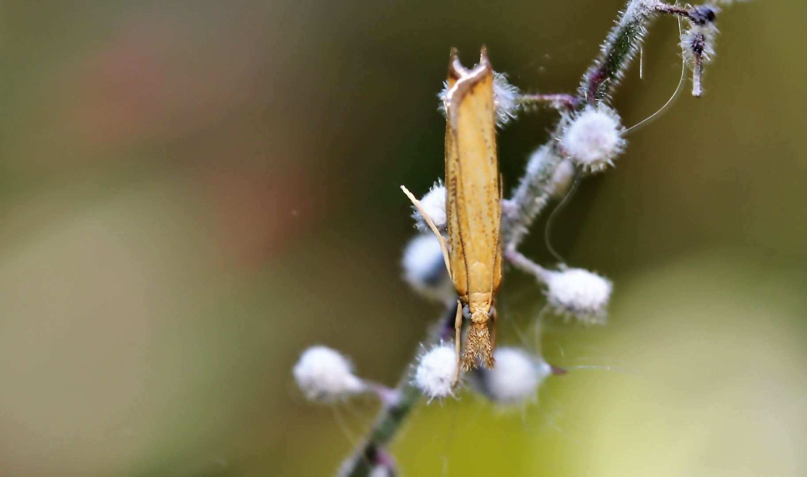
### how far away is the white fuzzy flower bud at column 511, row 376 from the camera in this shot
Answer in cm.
2.7 cm

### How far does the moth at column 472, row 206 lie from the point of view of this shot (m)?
0.024 m

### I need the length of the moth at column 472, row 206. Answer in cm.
1.1 cm

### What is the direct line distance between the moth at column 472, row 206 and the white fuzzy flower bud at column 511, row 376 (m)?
0.008 m

